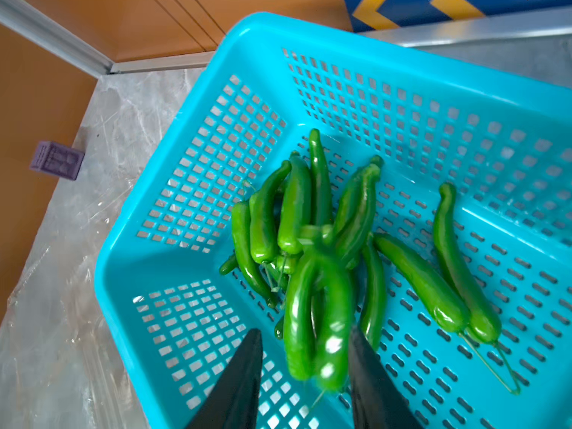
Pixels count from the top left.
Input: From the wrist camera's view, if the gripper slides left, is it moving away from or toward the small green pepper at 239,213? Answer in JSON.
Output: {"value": "toward"}
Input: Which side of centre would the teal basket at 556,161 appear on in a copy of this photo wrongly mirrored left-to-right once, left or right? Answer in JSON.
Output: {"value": "left"}
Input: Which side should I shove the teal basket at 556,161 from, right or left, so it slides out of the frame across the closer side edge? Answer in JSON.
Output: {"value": "left"}
